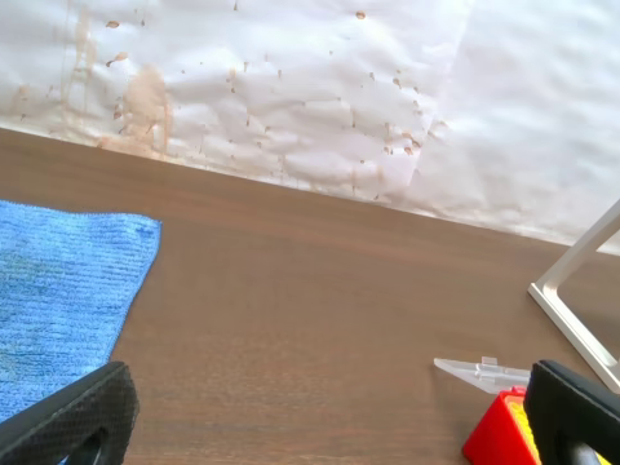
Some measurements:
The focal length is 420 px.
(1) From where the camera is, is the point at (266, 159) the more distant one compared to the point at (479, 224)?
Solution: No
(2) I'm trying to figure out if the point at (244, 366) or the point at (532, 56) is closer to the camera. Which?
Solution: The point at (244, 366)
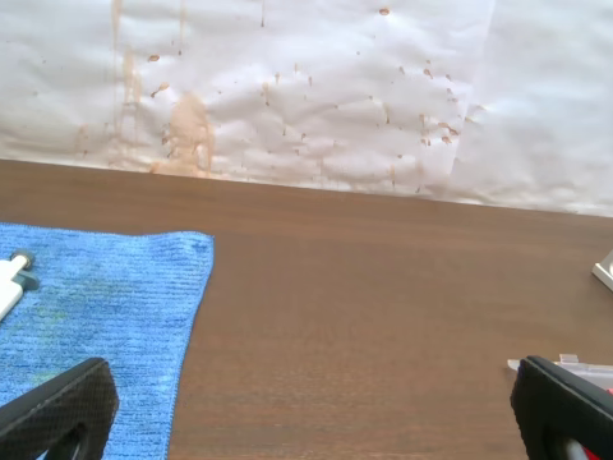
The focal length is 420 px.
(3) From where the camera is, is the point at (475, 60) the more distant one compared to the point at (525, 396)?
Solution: Yes
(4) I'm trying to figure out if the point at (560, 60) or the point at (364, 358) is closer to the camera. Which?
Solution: The point at (364, 358)
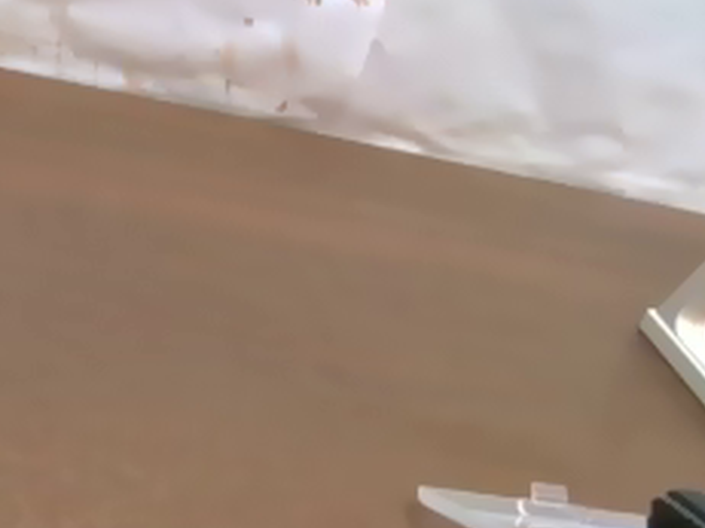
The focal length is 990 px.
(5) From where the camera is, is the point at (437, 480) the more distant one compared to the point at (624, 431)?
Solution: No
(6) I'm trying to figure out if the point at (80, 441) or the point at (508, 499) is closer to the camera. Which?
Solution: The point at (80, 441)
